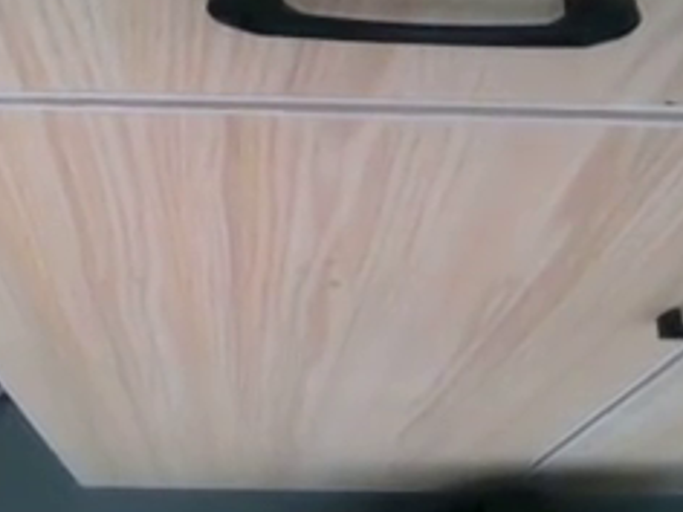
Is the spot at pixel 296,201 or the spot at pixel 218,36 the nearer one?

the spot at pixel 218,36

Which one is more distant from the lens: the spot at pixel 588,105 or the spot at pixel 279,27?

the spot at pixel 588,105

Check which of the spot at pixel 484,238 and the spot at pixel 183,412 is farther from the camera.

the spot at pixel 183,412

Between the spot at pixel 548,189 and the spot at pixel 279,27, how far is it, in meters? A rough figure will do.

approx. 0.17 m

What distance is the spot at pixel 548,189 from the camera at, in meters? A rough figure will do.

approx. 0.40 m

